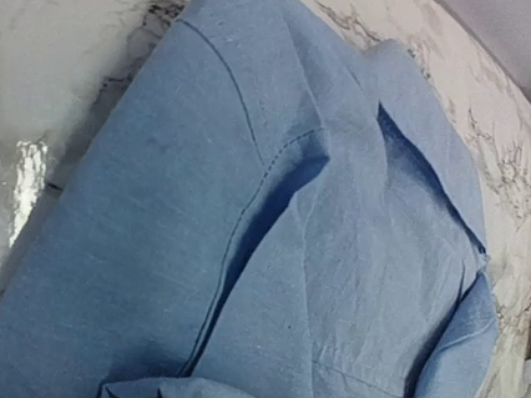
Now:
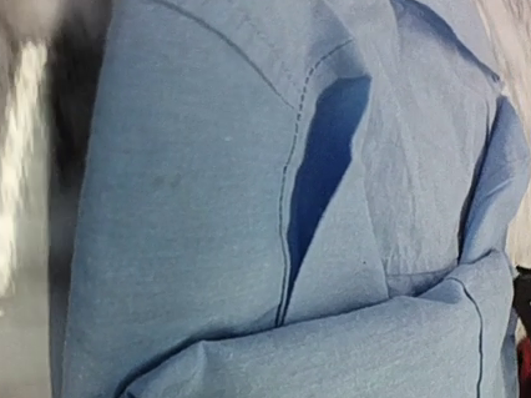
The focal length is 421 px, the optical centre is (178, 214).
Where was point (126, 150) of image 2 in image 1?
moved
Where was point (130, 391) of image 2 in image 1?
moved
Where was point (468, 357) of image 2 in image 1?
out of view
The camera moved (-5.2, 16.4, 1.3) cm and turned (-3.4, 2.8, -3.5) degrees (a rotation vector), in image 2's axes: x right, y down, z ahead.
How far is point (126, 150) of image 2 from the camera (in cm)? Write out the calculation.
In image 1: it moved, so can't triangulate
Depth by eye ≈ 8.9 cm
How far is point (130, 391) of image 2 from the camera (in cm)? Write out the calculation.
In image 1: it moved, so can't triangulate
Depth by eye ≈ 8.7 cm
